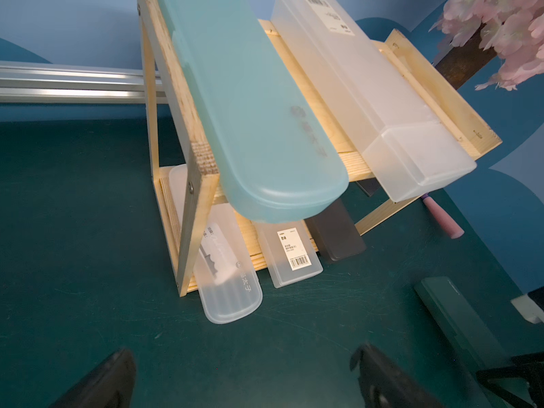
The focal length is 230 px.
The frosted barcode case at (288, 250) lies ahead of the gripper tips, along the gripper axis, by 0.191 m.
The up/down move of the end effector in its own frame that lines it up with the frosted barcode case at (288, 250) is 0.087 m down.
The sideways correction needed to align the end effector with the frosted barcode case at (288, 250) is 0.055 m to the right.
